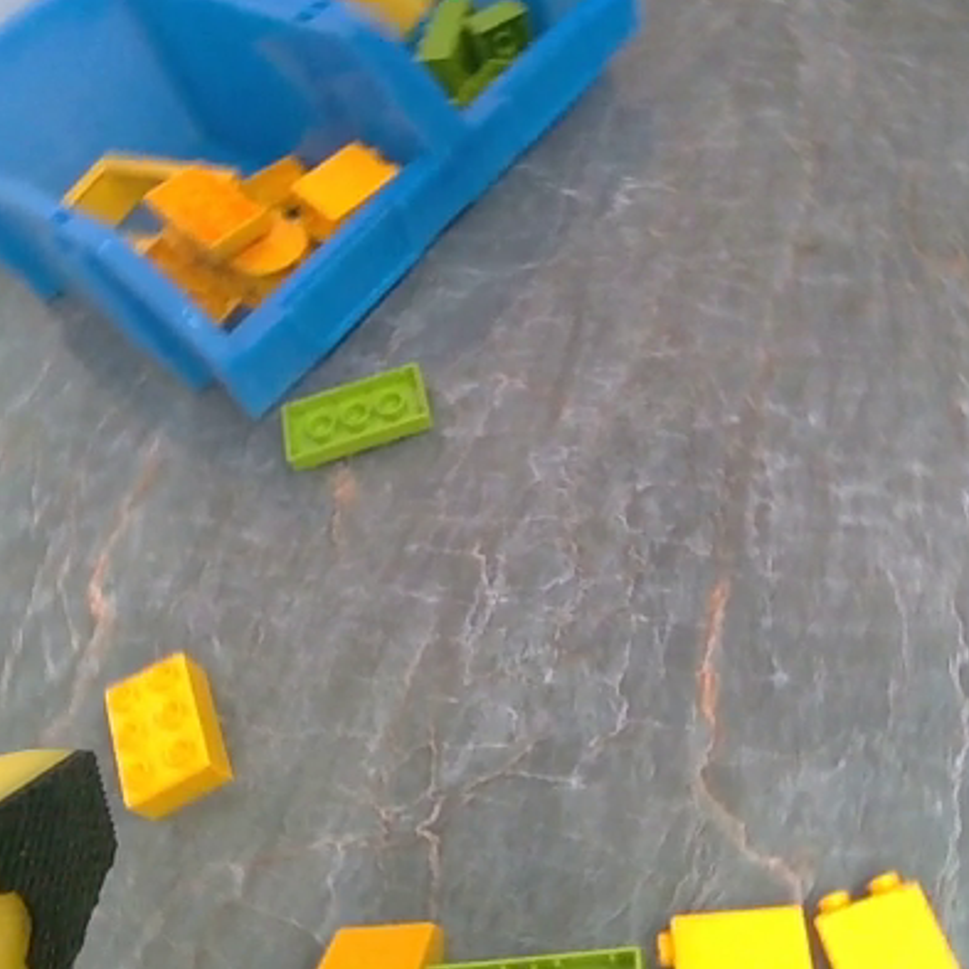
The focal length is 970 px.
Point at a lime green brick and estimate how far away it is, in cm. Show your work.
Location: (356, 417)
Edges: (283, 442), (424, 395)
Size in the image = sqrt((424 - 283)^2 + (442 - 395)^2) = 149 px
Physical size ≈ 6.5 cm
Distance from the camera = focal length * physical size / size in the image = 970 * 6.5 / 149 = 42.3 cm
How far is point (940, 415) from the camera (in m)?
0.384
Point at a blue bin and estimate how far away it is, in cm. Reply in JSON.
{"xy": [196, 43], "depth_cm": 50.6}
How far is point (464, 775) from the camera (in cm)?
33.6
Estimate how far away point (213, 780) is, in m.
0.346
